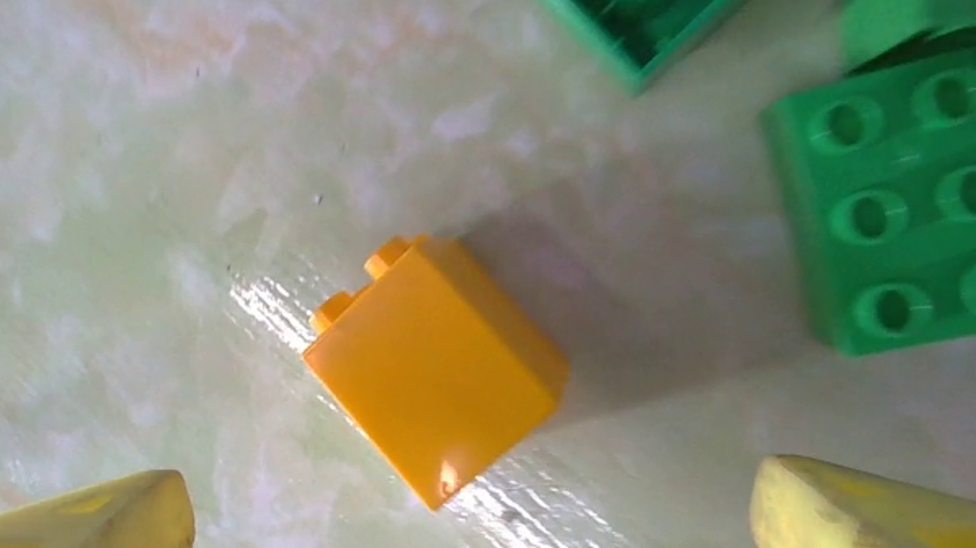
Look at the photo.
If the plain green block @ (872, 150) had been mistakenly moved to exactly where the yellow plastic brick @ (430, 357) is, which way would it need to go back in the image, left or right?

right

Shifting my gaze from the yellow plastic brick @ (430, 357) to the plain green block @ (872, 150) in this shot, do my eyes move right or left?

right

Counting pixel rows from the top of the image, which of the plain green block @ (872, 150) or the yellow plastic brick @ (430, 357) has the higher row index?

the yellow plastic brick

